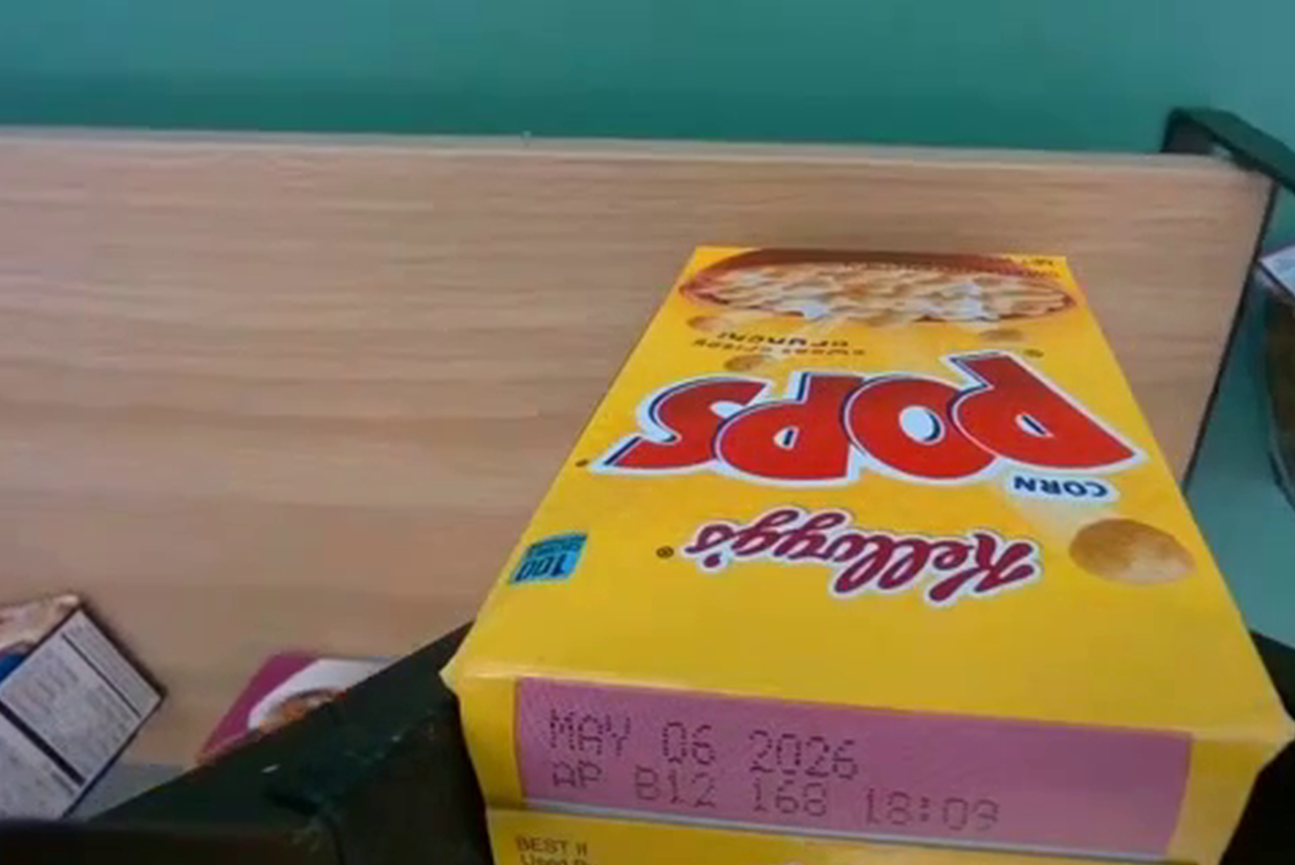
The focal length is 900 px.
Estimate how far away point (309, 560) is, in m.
0.238
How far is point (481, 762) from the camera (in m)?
0.079
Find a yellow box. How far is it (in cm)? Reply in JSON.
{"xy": [857, 626], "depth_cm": 8.4}
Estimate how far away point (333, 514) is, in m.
0.228
